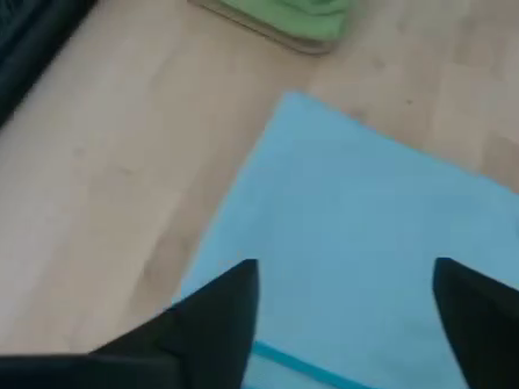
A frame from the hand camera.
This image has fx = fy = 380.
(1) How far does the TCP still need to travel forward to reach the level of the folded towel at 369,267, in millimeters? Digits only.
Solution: 123
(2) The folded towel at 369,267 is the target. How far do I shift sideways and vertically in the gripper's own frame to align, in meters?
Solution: 0.026 to the right; 0.063 down
